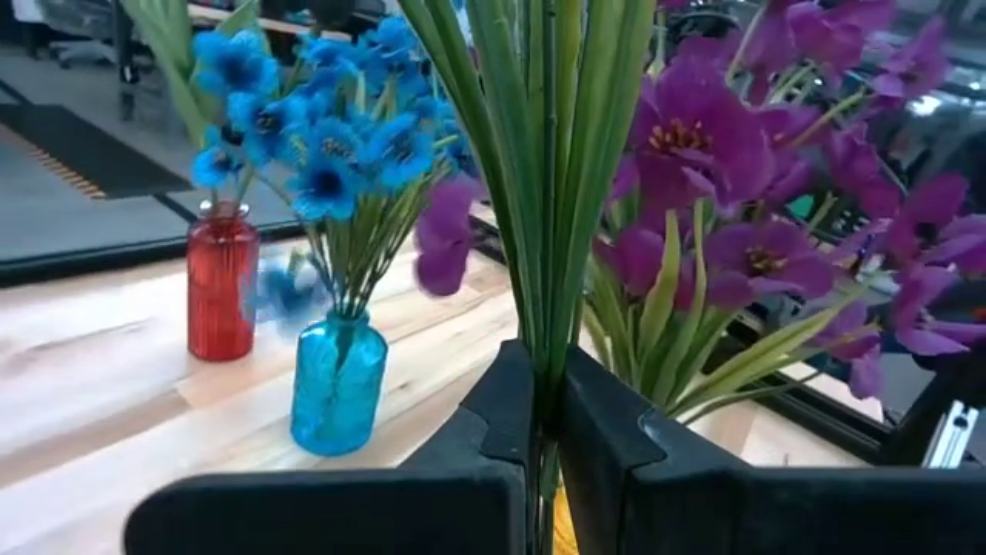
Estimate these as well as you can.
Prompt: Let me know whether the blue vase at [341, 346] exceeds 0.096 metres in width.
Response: no

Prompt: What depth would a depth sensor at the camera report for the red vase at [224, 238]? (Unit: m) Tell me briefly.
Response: Its depth is about 0.392 metres.

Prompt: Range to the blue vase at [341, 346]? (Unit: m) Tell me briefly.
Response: I'd estimate 0.345 metres.

